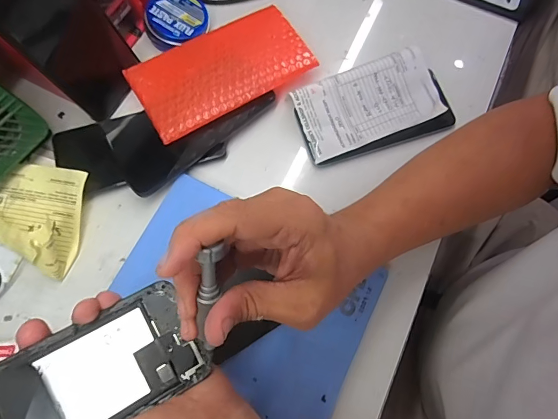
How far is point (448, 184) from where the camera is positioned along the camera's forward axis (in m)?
0.30

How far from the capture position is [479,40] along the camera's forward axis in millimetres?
449

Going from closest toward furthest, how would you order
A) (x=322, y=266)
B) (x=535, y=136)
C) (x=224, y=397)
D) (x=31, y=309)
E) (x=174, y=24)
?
(x=322, y=266) → (x=224, y=397) → (x=535, y=136) → (x=31, y=309) → (x=174, y=24)

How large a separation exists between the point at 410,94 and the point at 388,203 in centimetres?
16.4

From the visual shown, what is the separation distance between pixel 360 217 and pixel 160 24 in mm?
298

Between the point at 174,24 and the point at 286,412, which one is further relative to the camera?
the point at 174,24

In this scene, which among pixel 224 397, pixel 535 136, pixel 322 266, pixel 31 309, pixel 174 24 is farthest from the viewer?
pixel 174 24

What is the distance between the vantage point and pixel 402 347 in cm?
34.3

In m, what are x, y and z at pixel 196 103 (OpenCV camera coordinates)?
(-0.079, -0.103, 0.378)

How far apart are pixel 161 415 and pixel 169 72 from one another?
0.30m

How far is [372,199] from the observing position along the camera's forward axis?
296 millimetres

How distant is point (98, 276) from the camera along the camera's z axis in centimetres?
36.7

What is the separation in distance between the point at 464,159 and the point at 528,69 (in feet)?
1.57

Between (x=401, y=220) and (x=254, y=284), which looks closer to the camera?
(x=254, y=284)

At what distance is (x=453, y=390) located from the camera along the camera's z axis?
0.38 metres

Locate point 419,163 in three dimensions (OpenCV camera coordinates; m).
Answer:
(0.120, -0.039, 0.317)

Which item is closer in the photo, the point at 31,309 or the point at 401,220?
the point at 401,220

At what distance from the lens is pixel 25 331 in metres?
0.26

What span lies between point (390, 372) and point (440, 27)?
1.317ft

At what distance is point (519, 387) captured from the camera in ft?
0.84

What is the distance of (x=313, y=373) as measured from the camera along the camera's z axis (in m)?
0.33

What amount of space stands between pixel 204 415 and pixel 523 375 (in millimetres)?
218

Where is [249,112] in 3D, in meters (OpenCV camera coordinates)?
(-0.028, -0.098, 0.389)
